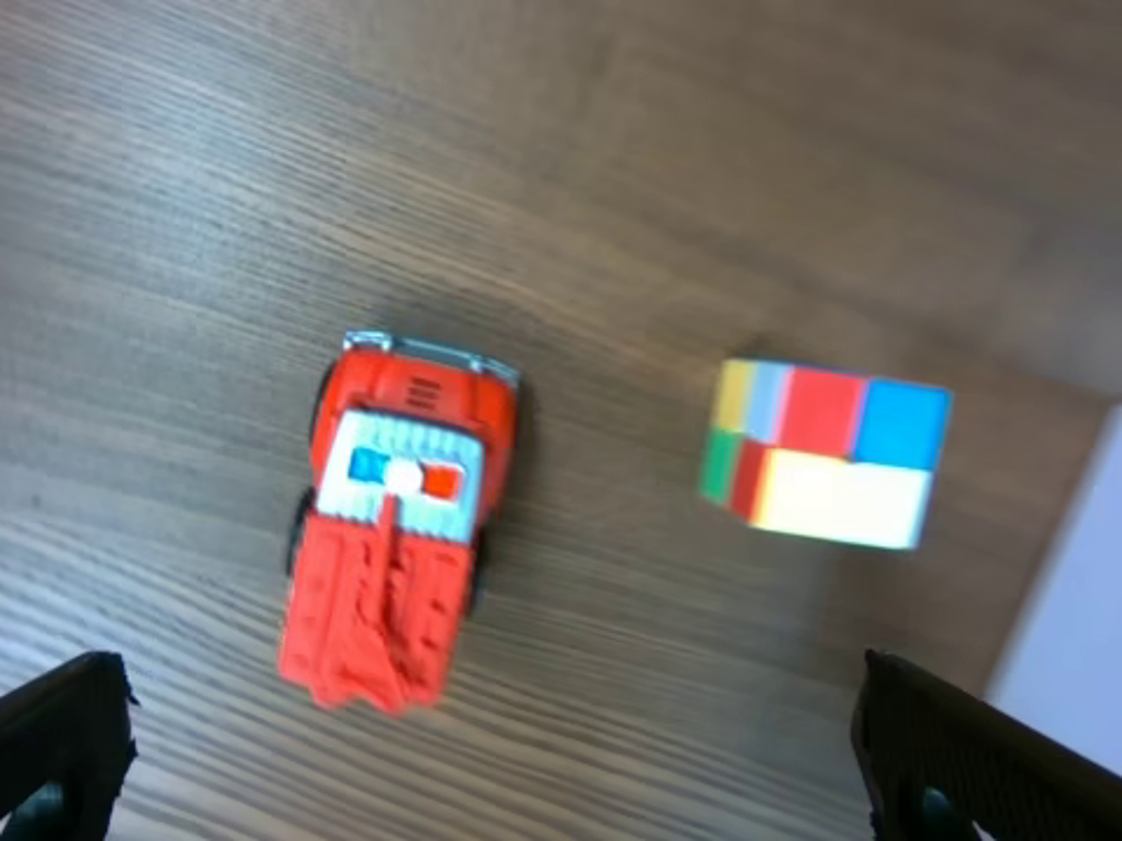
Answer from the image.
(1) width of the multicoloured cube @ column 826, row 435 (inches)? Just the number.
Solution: 1.9
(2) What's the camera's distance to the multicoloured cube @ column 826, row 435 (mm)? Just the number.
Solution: 218
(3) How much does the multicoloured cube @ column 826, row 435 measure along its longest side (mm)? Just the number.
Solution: 69
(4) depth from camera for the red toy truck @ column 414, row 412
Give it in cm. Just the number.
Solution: 21.2
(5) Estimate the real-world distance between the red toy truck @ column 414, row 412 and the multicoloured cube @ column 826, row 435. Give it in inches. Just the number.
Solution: 4.6
